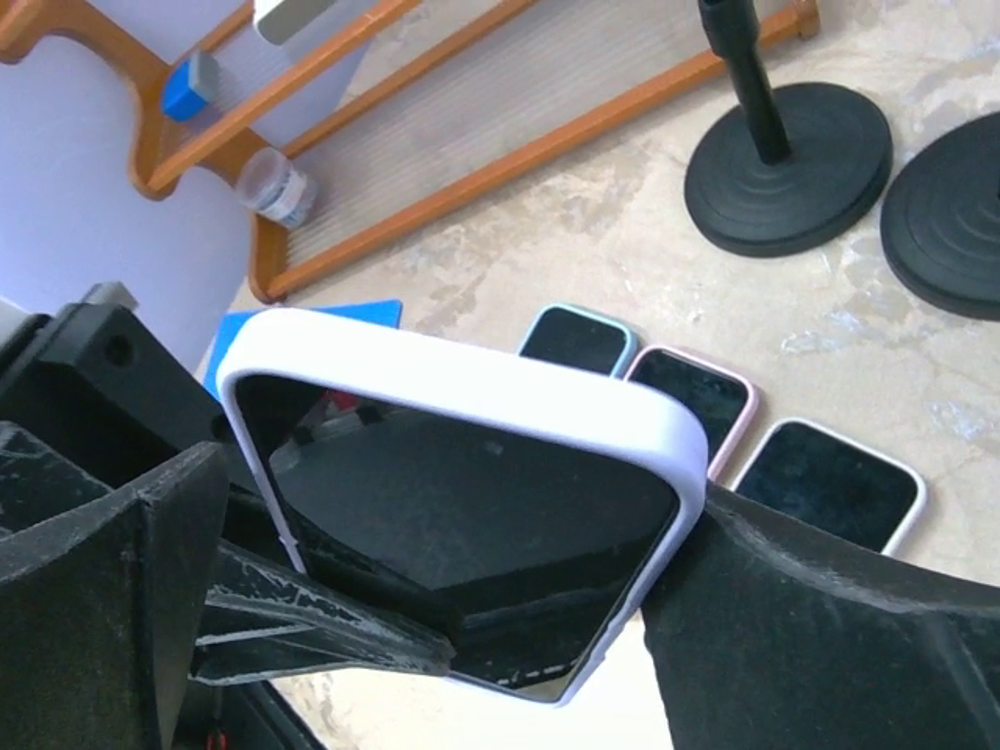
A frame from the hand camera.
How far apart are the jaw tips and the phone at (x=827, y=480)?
It's 27.2 cm.

